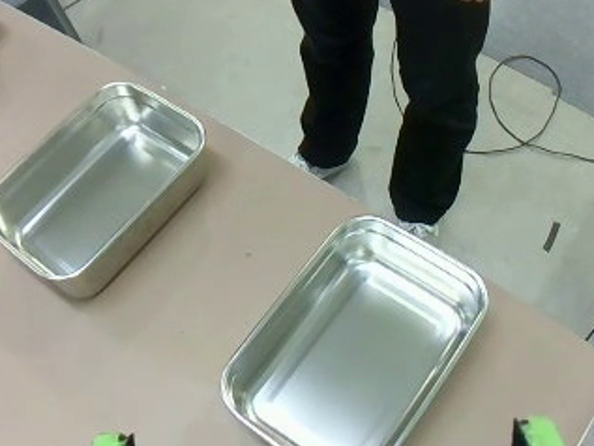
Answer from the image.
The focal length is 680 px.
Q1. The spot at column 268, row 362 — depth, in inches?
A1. The depth is 19.6 inches.

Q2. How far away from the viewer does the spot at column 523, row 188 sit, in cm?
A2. The spot at column 523, row 188 sits about 165.9 centimeters away.

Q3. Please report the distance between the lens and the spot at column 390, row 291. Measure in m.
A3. Around 0.539 meters.

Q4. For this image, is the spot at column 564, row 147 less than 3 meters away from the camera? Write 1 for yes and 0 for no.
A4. 1

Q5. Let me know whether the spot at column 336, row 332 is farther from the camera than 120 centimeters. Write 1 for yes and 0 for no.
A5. 0

